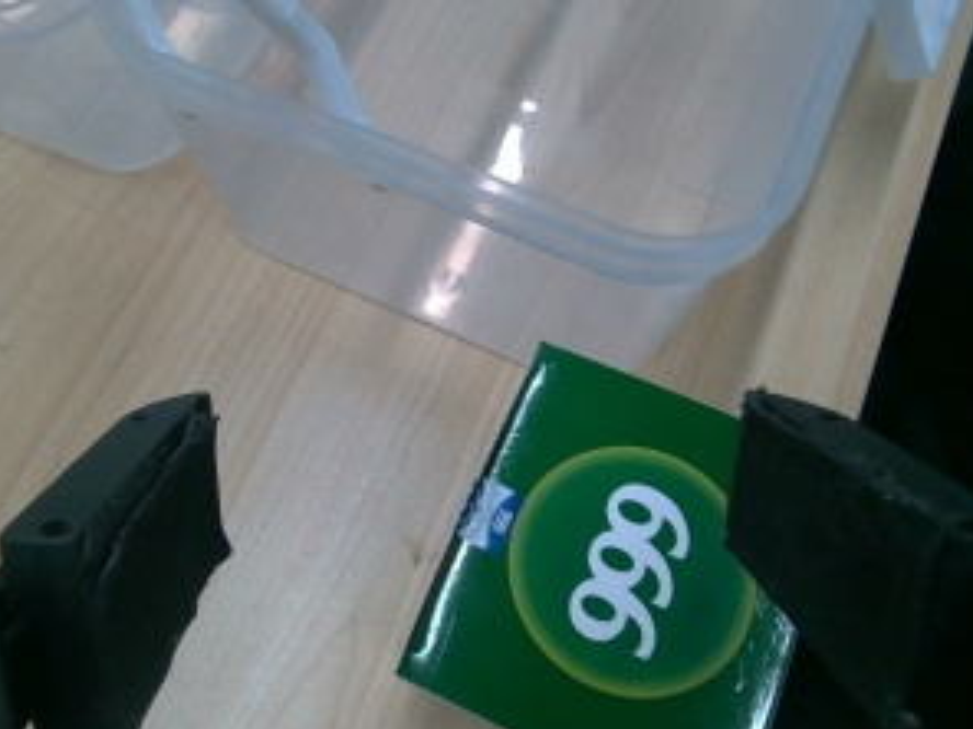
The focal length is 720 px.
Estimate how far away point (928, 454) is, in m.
0.306
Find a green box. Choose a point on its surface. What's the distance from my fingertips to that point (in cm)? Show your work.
Where the fingertips would meet: at (462, 441), depth ≈ 11.4 cm
Green box: at (603, 635), depth ≈ 15.0 cm
Ahead = object depth - fingertip depth = 15.0 - 11.4 = 3.6 cm
Right of the fingertips ≈ 3.3 cm
Down from the fingertips ≈ 4.3 cm
Total distance = √(ahead² + right² + down²) = √(3.6² + 3.3² + 4.3²) = 6.5 cm
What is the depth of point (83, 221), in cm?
27.6
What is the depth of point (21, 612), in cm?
6.6
